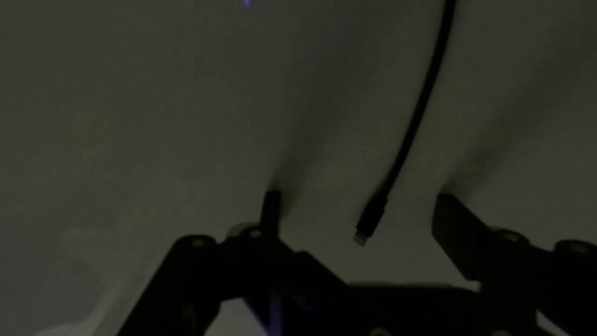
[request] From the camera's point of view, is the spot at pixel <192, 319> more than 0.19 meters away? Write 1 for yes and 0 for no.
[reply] 0
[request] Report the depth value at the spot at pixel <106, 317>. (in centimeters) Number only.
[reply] 19.3
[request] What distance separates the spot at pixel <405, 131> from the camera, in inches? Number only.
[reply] 6.0
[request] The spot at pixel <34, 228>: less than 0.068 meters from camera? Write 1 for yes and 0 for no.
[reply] 0
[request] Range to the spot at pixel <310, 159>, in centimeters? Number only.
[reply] 15.6
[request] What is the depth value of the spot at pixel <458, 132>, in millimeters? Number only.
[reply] 152
